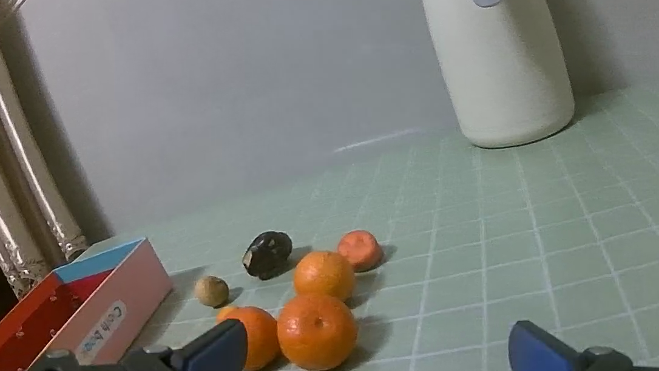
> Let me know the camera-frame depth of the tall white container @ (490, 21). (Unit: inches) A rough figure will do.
Roughly 15 in
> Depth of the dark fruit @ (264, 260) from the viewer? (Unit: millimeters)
Roughly 357 mm
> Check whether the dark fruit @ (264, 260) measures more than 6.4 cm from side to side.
No
